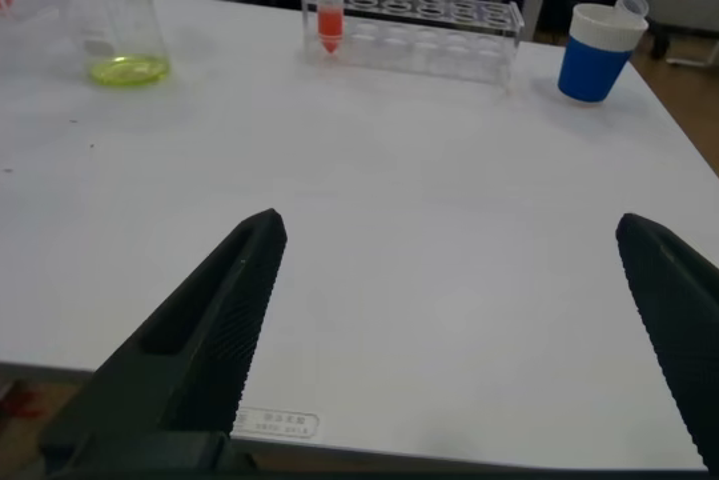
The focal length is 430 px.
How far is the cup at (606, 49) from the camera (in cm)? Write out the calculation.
Actual span ~ 6.5 cm
Edge pixels: (569, 41), (630, 54)
Span in the image = sqrt((630 - 569)**2 + (54 - 41)**2) = 62 px
Distance from the camera = focal length * actual span / span in the image = 430 * 6.5 / 62 = 45.1 cm
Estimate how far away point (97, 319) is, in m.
0.243
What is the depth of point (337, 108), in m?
0.437
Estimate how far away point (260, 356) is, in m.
0.239
